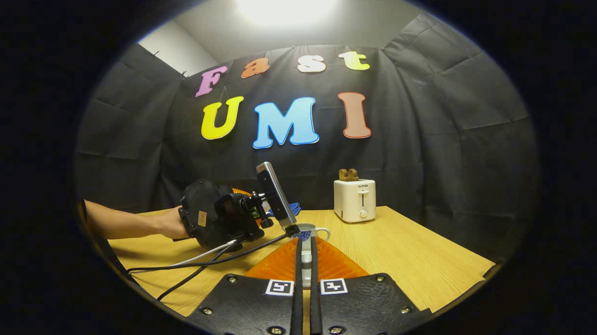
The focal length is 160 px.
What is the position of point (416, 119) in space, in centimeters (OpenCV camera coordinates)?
(63.0, -30.2, 60.7)

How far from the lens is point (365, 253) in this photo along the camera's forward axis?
25.9 centimetres

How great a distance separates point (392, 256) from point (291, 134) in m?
0.735

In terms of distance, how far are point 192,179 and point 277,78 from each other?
93.8cm

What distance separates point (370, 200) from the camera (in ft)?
1.579

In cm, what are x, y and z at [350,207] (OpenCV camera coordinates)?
(17.7, 15.6, 49.3)

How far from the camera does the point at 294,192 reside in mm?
789

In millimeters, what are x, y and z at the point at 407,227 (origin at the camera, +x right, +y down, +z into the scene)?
(329, 204, 342)

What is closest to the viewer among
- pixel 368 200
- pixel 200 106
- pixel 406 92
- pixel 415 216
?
pixel 368 200

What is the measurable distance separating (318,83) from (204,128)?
0.791 metres

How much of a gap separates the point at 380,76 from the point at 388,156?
61.9cm

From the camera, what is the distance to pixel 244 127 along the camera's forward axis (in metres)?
0.826

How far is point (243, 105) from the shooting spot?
854 mm

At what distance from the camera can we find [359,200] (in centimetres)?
48.5

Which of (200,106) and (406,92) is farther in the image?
(200,106)

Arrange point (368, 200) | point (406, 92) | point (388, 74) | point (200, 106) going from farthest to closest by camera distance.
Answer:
point (200, 106) > point (388, 74) > point (406, 92) > point (368, 200)

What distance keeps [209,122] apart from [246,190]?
566 millimetres

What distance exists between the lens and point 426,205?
0.533 metres

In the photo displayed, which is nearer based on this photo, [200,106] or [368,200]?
[368,200]

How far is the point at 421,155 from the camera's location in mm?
595

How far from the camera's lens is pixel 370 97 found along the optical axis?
2.463ft

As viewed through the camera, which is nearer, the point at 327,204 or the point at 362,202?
the point at 362,202

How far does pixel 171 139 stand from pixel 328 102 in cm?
115.0
